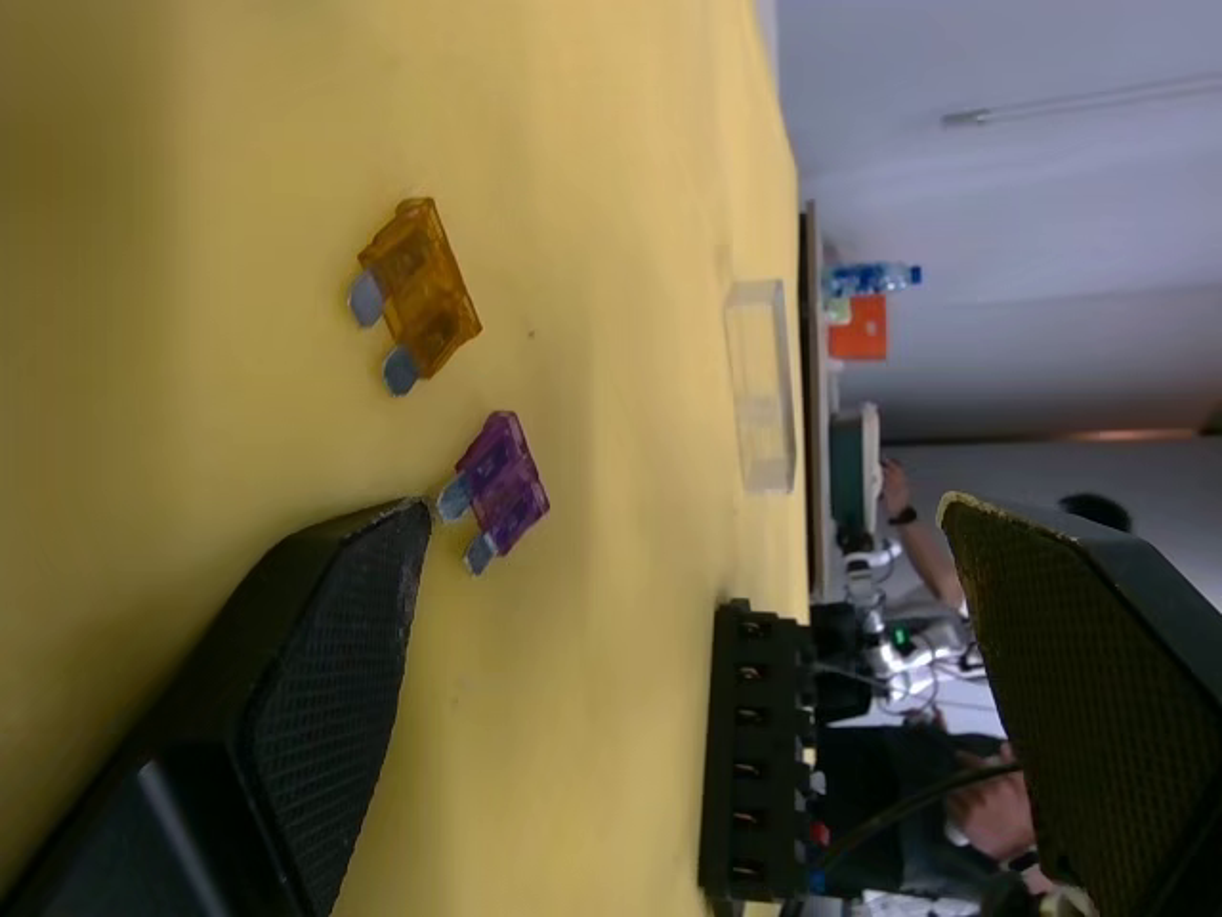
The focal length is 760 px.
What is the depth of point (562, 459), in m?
0.145
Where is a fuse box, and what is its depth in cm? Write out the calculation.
Position in the image: (755, 747)
Opposite edges: (707, 749), (804, 755)
Span in pixels = sqrt((804 - 707)**2 + (755 - 749)**2) = 97 px
Actual span ~ 3.2 cm
Depth = focal length * actual span / span in pixels = 760 * 3.2 / 97 = 25.1 cm
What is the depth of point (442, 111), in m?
0.108
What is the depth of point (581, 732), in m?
0.147
